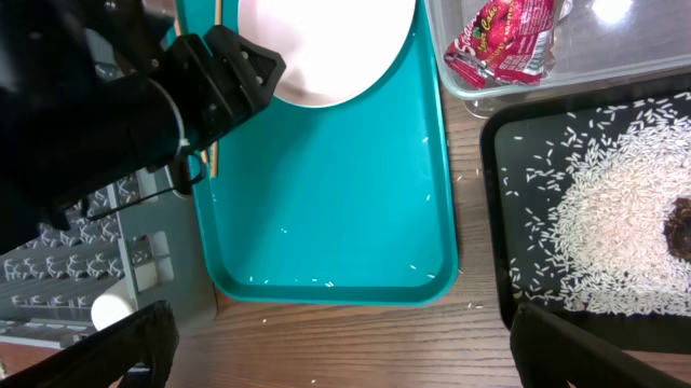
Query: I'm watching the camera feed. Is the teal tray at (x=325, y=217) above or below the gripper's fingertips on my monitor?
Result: Above.
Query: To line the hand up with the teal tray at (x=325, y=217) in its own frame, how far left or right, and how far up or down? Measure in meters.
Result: Left: 0.020 metres, down: 0.108 metres.
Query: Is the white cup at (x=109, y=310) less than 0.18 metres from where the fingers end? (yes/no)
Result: No.
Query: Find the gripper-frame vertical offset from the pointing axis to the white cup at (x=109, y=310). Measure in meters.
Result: Down: 0.201 metres.
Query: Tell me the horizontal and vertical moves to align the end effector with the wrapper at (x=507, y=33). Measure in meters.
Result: Right: 0.103 metres, up: 0.071 metres.
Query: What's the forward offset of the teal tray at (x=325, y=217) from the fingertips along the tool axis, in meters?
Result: 0.258 metres.
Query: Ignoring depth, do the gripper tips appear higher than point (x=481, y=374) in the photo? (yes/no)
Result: Yes.
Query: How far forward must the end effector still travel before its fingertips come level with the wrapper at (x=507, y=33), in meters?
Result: 0.169 metres.
